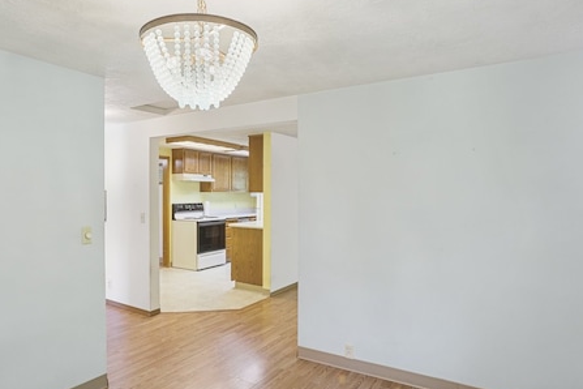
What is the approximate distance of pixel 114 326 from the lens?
13.8 ft

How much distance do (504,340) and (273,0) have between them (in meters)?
2.59

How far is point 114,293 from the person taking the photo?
16.2 ft

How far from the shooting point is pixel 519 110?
2750 millimetres

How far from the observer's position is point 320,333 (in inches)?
138

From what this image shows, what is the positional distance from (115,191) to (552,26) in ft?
15.0

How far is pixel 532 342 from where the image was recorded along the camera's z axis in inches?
107

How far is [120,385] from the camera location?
298 centimetres

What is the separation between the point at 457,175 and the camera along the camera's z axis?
9.70 feet

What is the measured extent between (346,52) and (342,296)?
1949 millimetres

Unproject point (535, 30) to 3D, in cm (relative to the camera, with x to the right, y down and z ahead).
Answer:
(130, -88, 225)

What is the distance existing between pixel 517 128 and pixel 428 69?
0.71 metres

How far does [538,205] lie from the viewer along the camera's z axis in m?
2.70

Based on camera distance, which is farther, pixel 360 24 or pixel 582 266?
pixel 582 266

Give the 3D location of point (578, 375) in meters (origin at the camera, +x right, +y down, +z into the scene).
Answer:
(1.77, 1.12, 2.60)

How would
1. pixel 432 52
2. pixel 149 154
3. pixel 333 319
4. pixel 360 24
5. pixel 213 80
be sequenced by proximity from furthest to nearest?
pixel 149 154 > pixel 333 319 > pixel 432 52 > pixel 360 24 > pixel 213 80

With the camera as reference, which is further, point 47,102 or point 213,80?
point 47,102

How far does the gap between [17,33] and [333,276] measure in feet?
9.12

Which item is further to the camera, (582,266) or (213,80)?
(582,266)

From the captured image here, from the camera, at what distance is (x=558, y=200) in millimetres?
2643

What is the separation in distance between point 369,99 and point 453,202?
1.03 metres

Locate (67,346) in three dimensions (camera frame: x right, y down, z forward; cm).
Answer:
(-159, 107, 273)

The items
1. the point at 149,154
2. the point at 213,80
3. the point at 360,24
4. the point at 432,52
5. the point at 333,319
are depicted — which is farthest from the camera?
the point at 149,154
